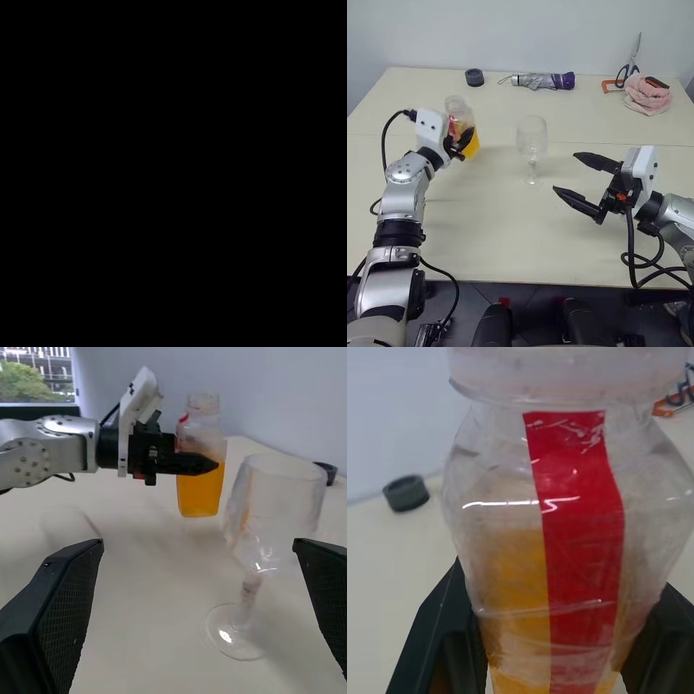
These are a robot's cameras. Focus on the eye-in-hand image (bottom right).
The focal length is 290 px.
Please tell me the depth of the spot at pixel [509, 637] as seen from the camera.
61 millimeters
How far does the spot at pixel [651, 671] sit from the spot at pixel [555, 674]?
22 millimeters
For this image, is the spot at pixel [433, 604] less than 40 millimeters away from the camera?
no
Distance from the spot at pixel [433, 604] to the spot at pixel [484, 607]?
13 millimeters
